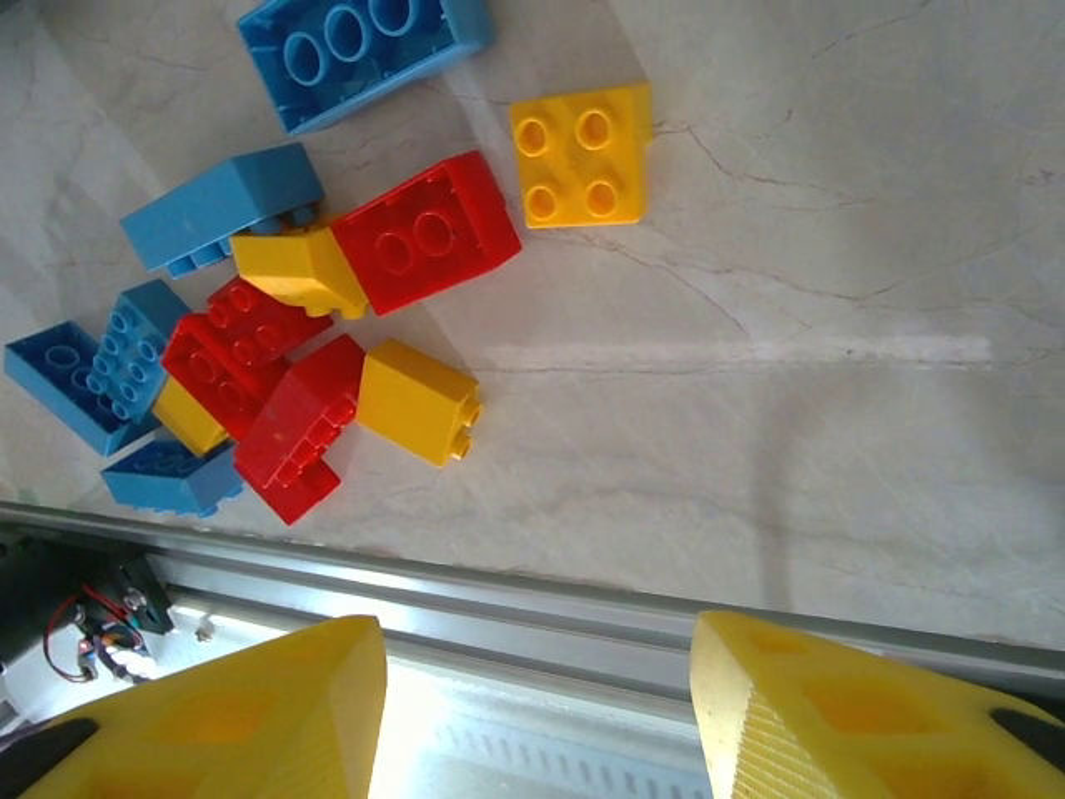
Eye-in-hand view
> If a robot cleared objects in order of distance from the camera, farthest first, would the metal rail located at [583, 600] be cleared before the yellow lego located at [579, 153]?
yes
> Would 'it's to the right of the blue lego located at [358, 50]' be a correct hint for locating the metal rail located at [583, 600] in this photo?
yes
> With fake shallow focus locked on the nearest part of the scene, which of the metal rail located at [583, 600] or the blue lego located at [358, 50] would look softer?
the metal rail
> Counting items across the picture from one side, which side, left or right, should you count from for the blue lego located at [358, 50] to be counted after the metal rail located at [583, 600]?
right
